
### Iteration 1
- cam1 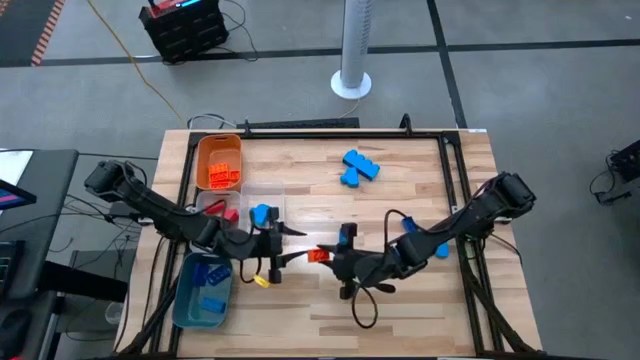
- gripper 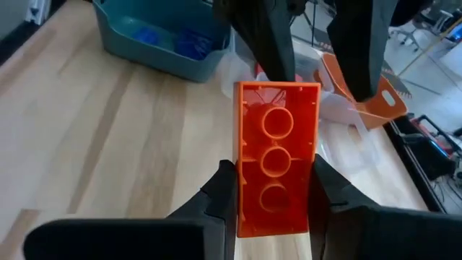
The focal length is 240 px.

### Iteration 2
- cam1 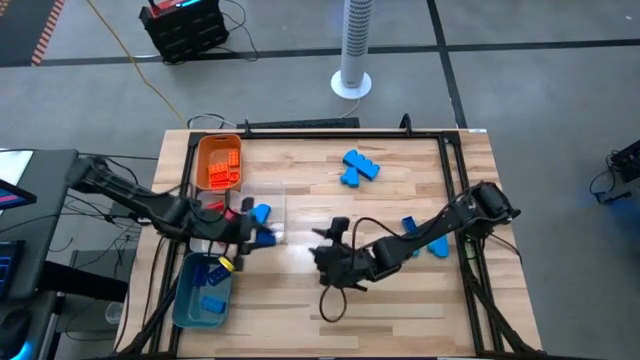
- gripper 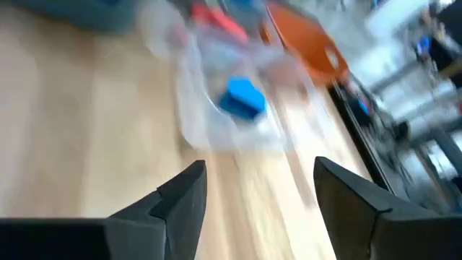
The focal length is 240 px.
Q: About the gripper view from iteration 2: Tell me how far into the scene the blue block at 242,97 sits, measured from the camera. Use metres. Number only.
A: 0.316
